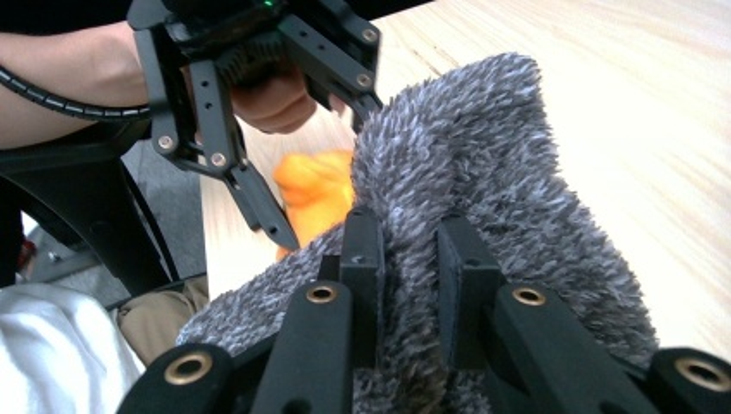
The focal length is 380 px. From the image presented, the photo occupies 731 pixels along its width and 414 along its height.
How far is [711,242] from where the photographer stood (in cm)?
23.1

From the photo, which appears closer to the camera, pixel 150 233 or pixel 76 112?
pixel 76 112

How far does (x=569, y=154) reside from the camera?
0.30 m

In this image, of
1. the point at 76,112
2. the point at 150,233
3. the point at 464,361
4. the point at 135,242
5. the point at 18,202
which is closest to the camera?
the point at 464,361

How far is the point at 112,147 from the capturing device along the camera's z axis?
32.5cm

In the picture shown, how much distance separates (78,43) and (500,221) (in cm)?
28.5

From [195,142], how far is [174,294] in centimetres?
27.4

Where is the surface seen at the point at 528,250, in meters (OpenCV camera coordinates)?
(0.041, 0.011, 0.094)

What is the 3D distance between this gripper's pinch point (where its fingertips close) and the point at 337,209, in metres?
0.04

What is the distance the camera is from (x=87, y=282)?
1.17 meters

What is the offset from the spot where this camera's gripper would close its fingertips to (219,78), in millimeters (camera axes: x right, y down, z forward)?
(-69, -60, 43)

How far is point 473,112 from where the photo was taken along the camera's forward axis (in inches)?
3.38

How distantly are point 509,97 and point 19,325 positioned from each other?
404 millimetres

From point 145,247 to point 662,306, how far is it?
52.3 cm

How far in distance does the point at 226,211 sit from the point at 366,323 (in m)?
0.27

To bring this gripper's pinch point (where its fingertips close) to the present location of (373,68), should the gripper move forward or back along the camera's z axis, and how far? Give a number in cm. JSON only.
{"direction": "forward", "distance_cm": 5.3}

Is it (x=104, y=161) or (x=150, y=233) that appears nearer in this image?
(x=104, y=161)

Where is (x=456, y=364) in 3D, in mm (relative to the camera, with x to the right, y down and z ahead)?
(18, 32, 76)

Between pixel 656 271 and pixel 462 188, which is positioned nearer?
pixel 462 188

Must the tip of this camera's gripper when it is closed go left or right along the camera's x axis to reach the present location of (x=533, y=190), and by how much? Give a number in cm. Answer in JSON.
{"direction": "right", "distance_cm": 3.3}

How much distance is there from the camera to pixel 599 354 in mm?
53

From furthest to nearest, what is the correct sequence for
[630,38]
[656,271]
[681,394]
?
[630,38] > [656,271] > [681,394]

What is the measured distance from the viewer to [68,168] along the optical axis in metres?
0.36

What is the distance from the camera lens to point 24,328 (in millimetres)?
304

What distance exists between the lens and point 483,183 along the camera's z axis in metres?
0.09

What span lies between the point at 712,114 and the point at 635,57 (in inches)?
3.91

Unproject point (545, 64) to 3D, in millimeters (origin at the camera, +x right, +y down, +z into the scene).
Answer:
(185, -146, 382)
